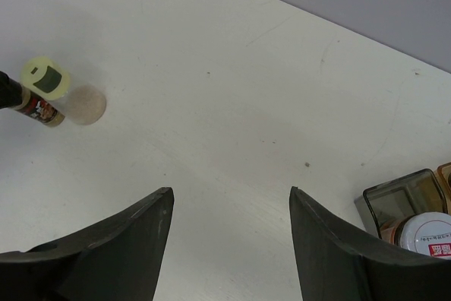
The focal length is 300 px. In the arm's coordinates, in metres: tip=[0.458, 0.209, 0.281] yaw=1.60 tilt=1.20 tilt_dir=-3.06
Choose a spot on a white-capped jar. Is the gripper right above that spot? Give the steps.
White-capped jar: pixel (434, 236)
Going straight down, the gripper lands at: (263, 233)
Gap right in the picture: about 0.167 m
Gap up in the picture: about -0.012 m
Picture right, in the arm's axes = (cos(yaw), sin(yaw)) = (cos(1.60), sin(1.60)) = (-0.029, 1.000)
Picture up, in the arm's axes = (-sin(yaw), cos(yaw)) = (-1.000, -0.029)
Move = gap right * picture right + gap up * picture up = 0.167 * (-0.029, 1.000) + (-0.012) * (-1.000, -0.029) = (0.007, 0.167) m
New position = tip + move = (0.458, 0.209) + (0.007, 0.167) = (0.465, 0.376) m
Distance to move = sqrt(0.007^2 + 0.167^2) = 0.167 m
Lined up (within 0.02 m)? 0.167 >= 0.02, so no
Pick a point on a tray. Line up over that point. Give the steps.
Tray: pixel (402, 193)
Going straight down, the gripper lands at: (263, 233)
Gap right in the picture: about 0.159 m
Gap up in the picture: about 0.038 m
Picture right, in the arm's axes = (cos(yaw), sin(yaw)) = (cos(1.60), sin(1.60)) = (-0.029, 1.000)
Picture up, in the arm's axes = (-sin(yaw), cos(yaw)) = (-1.000, -0.029)
Move = gap right * picture right + gap up * picture up = 0.159 * (-0.029, 1.000) + 0.038 * (-1.000, -0.029) = (-0.043, 0.158) m
New position = tip + move = (0.458, 0.209) + (-0.043, 0.158) = (0.415, 0.367) m
Distance to move = sqrt((-0.043)^2 + 0.158^2) = 0.164 m
Lined up before moving (within 0.02 m)? 0.164 >= 0.02, so no
